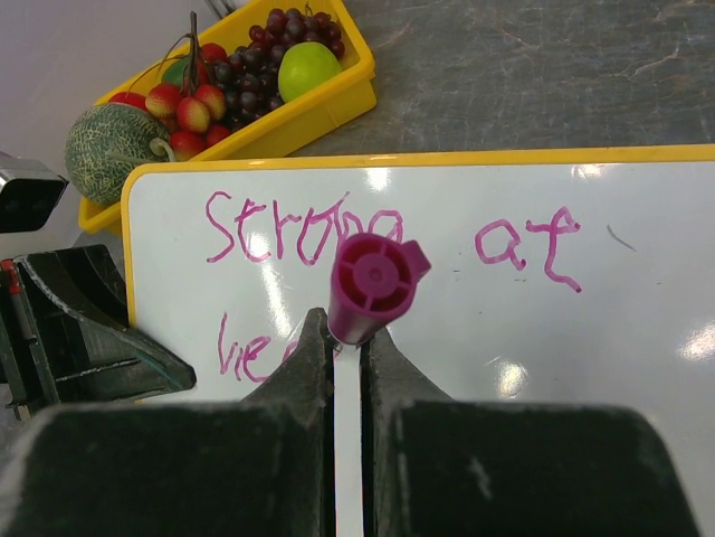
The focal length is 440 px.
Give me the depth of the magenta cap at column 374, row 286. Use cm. 6.9cm
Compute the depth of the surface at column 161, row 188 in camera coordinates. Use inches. 10.1in
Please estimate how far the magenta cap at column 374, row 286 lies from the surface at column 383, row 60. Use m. 0.508m
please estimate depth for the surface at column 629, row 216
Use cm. 16.0cm
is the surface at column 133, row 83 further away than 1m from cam no
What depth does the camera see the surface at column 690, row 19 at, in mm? 379mm
